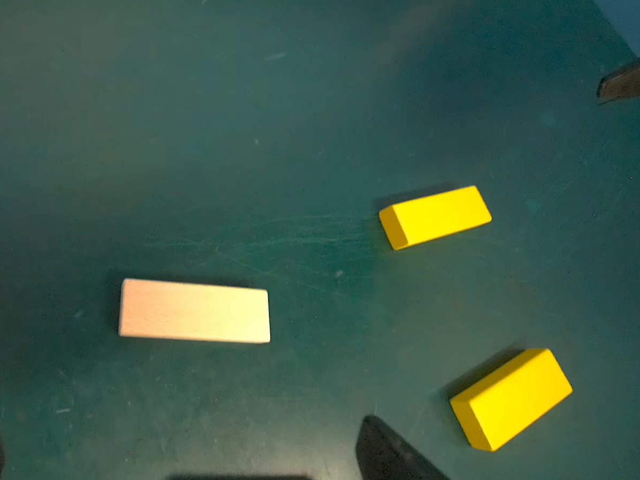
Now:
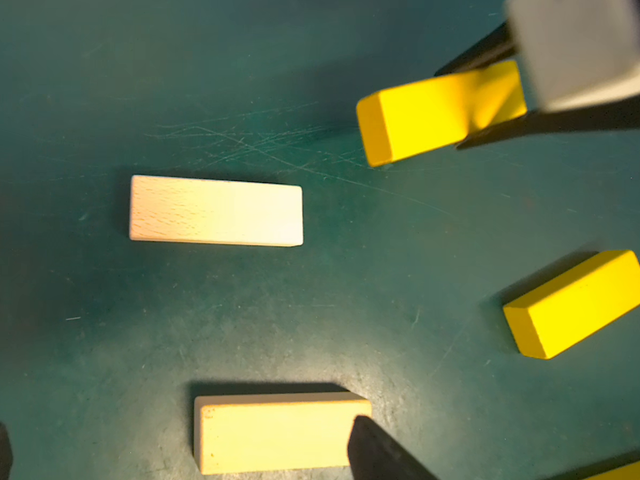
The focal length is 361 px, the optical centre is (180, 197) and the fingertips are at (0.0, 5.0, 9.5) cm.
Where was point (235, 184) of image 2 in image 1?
[211, 287]
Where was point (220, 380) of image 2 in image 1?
[198, 474]
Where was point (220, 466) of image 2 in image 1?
out of view
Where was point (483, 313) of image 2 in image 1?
[433, 406]
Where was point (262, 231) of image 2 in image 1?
[235, 329]
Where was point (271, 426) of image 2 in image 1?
out of view
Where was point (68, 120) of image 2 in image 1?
[70, 230]
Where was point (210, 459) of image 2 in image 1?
out of view
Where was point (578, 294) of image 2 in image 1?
[510, 389]
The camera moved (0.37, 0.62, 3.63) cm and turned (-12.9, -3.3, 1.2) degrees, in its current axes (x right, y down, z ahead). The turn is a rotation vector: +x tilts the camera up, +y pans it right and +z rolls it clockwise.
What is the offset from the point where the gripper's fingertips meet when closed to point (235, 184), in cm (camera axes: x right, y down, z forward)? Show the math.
Match in image 1: (211, 287)
Lens distortion: small, but non-square pixels can throw off triangulation
Depth ≈ 17.2 cm
Right of the camera = (x - centre x) × depth / focal length = (235 - 180) × 17.2 / 361 = 2.6 cm
Down from the camera = (y - centre y) × depth / focal length = (184 - 197) × 17.2 / 361 = -0.6 cm
From the fingertips = (right, down, depth) - fingertips = (2.6, -0.6, 17.2) - (0.0, 5.0, 9.5) = (2.6, -5.6, 7.7) cm
Between the fingers? no
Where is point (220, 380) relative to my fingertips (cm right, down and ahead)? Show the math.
Match in image 1: (198, 474)
Lens distortion: small, but non-square pixels can throw off triangulation
Depth ≈ 17.8 cm
Right of the camera ≈ 1.9 cm
Down from the camera ≈ 8.5 cm
From the fingertips = (right, down, depth) - fingertips = (1.9, 8.5, 17.8) - (0.0, 5.0, 9.5) = (1.9, 3.5, 8.3) cm
Between the fingers? no
